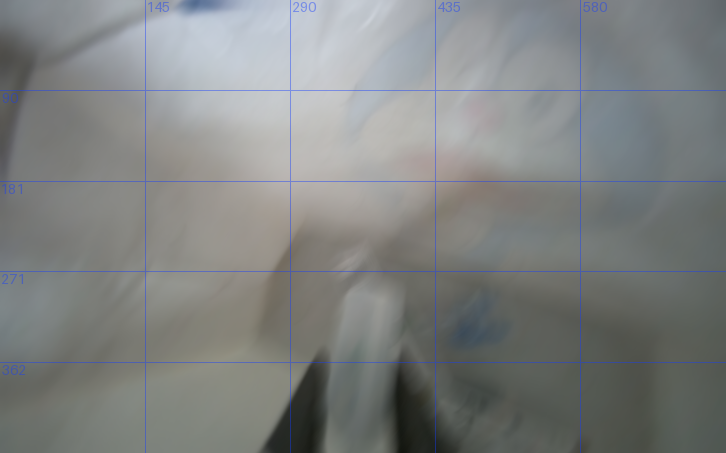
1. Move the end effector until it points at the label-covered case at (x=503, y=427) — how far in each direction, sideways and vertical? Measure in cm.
right 9.8; down 10.4
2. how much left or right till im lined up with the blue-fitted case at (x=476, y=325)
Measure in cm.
right 9.4
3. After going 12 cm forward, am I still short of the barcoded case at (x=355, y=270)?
No
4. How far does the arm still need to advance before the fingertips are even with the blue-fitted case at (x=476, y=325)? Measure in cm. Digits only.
8.7
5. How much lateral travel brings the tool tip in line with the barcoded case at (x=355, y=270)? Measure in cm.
left 0.3
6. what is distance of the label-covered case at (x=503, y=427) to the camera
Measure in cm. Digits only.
17.2
